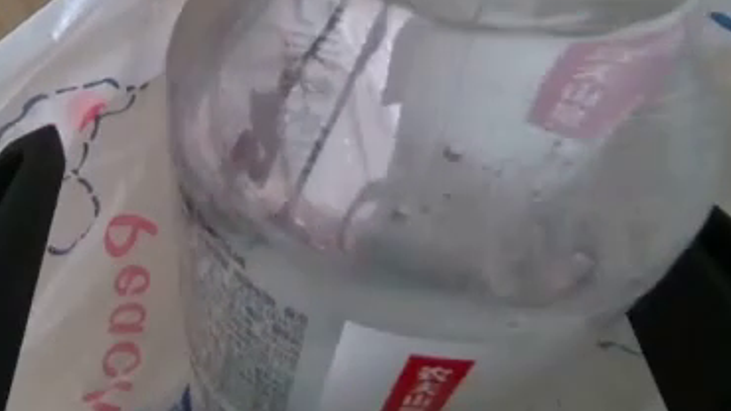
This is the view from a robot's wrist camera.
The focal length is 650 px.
The additional distance from the camera to the point at column 80, row 226, beyond the point at column 34, row 52, is 2.7 centimeters.
The point at column 50, row 97 sits 13.9 centimeters from the camera.
The camera's distance to the point at column 24, row 64 comes out to 13.4 centimeters.
The point at column 117, row 50 is at a depth of 14.3 centimeters.
The actual distance between the point at column 583, row 376 and the point at column 34, row 52 is close to 18.5 centimeters.
